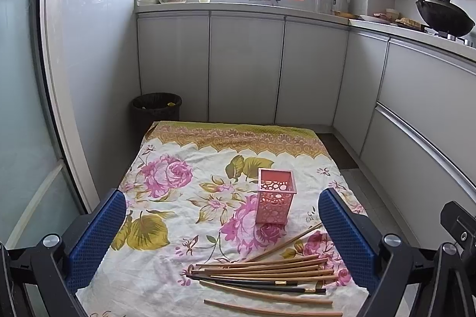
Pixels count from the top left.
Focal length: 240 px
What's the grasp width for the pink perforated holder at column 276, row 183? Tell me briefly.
The pink perforated holder at column 276, row 183: about 7.1cm.
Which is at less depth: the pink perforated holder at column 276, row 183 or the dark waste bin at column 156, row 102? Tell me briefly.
Closer: the pink perforated holder
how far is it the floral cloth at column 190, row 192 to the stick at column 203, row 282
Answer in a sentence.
I'd say 25.5cm.
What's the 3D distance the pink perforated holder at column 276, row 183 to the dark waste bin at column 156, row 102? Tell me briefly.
Around 96.3cm.
